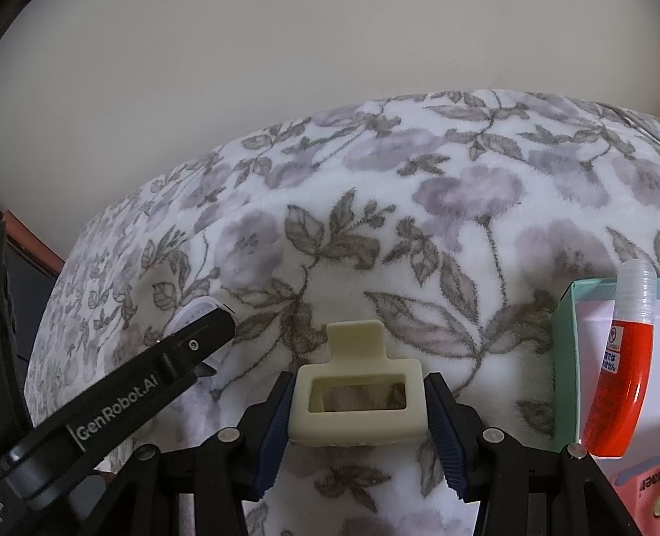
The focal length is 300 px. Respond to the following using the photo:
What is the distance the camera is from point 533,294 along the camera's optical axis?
0.116 metres

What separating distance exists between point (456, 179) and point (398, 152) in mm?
53

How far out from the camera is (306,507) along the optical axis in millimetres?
103

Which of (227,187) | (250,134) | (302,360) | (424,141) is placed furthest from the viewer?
(250,134)

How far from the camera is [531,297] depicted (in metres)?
0.116

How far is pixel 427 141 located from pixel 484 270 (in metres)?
0.119

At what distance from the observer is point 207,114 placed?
338 mm

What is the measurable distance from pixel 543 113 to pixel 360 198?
0.183 meters

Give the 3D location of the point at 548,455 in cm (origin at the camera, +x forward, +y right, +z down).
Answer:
(5.3, 6.1, 5.2)

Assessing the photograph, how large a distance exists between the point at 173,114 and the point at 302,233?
12.84 inches

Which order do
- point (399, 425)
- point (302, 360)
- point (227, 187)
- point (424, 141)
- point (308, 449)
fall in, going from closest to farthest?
point (399, 425) → point (308, 449) → point (302, 360) → point (424, 141) → point (227, 187)

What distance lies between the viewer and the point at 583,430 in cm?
7.0

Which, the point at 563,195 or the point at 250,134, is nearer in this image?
the point at 563,195

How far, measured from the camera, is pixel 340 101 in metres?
0.288

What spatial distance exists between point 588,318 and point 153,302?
308mm

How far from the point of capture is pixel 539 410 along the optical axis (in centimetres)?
8.9

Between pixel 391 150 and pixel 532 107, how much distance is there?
14.1 centimetres

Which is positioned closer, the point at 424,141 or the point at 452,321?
the point at 452,321

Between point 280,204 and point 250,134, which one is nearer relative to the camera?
point 280,204

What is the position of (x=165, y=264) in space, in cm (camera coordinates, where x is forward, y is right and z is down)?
(25.4, -15.8, -0.7)

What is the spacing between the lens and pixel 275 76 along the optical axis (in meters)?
0.281

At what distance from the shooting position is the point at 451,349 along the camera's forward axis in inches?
4.71

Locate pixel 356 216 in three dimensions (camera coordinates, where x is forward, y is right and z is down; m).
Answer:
(0.184, 0.016, -0.032)
